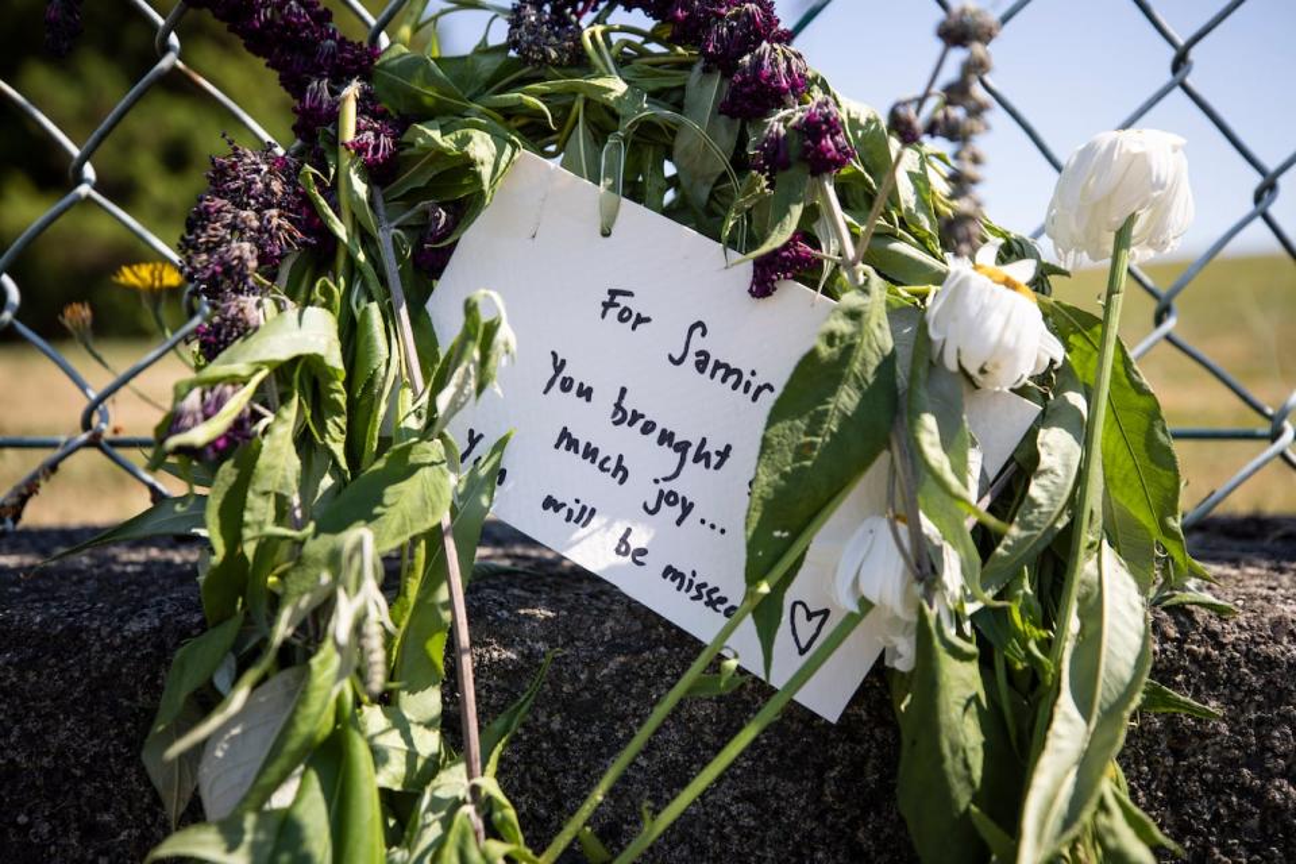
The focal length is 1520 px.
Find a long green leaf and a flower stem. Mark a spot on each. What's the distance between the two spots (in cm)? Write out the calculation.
Long green leaf: pixel (821, 438), depth ≈ 44.8 cm
Flower stem: pixel (447, 531), depth ≈ 47.2 cm
Gap across the image ≈ 11.7 cm
Depth gap = 47.2 - 44.8 = 2.4 cm
Straight-line distance = √(gap across the image² + depth gap²) = √(11.7² + 2.4²) = 11.9 cm
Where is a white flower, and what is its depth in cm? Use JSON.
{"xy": [894, 583], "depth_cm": 44.9}
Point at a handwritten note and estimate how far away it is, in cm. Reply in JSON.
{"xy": [656, 413], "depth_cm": 51.9}
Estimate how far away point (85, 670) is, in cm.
51.0
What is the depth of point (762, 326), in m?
0.511
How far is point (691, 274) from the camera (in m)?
0.519
